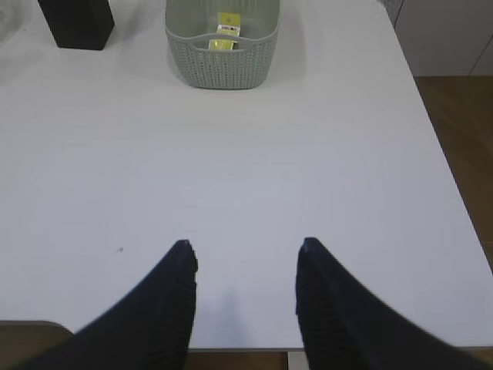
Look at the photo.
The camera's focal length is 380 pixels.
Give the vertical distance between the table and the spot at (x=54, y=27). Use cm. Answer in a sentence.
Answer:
It's 3.7 centimeters up.
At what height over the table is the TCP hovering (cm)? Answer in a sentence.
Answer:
The tips are 26.7 centimeters up.
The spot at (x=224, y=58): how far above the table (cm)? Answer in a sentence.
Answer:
Its height is 6.3 centimeters.
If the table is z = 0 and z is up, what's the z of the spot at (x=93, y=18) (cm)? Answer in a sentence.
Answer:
It's 5.4 centimeters up.
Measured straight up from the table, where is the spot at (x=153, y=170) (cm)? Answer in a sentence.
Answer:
Its height is 0.0 centimeters.
